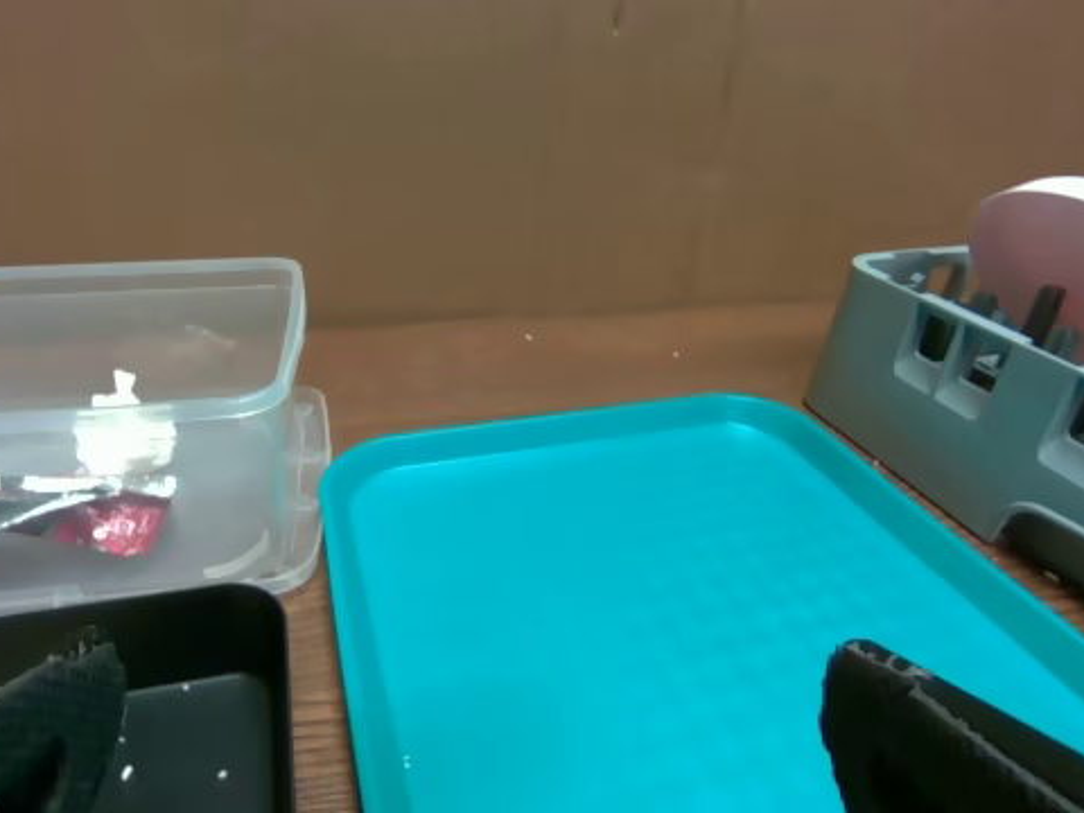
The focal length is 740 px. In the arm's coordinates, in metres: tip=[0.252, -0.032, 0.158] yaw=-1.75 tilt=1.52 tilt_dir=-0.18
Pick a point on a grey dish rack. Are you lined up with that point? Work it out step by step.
Grey dish rack: pixel (958, 416)
Spot straight below the gripper: below the image
Error right in the image ≈ 0.267 m
Error up in the image ≈ 0.279 m
Image right, in the arm's axes = (cos(yaw), sin(yaw)) = (cos(-1.75), sin(-1.75)) = (-0.178, -0.984)
Image up, in the arm's axes = (-sin(yaw), cos(yaw)) = (0.984, -0.178)
Move = error right × image right + error up × image up = 0.267 × (-0.178, -0.984) + 0.279 × (0.984, -0.178) = (0.227, -0.312) m
New position = tip + move = (0.252, -0.032) + (0.227, -0.312) = (0.479, -0.344) m
Distance to move = √(0.227² + (-0.312)²) = 0.386 m
Lined up (within 0.02 m)? 0.386 ≥ 0.02, so no
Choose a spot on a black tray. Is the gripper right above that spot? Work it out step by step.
Black tray: pixel (199, 640)
Spot straight below the gripper: below the image
Error right in the image ≈ -0.103 m
Error up in the image ≈ 0.139 m
Image right, in the arm's axes = (cos(yaw), sin(yaw)) = (cos(-1.75), sin(-1.75)) = (-0.178, -0.984)
Image up, in the arm's axes = (-sin(yaw), cos(yaw)) = (0.984, -0.178)
Move = error right × image right + error up × image up = -0.103 × (-0.178, -0.984) + 0.139 × (0.984, -0.178) = (0.155, 0.077) m
New position = tip + move = (0.252, -0.032) + (0.155, 0.077) = (0.407, 0.045) m
Distance to move = √(0.155² + 0.077²) = 0.173 m
Lined up (within 0.02 m)? 0.173 ≥ 0.02, so no
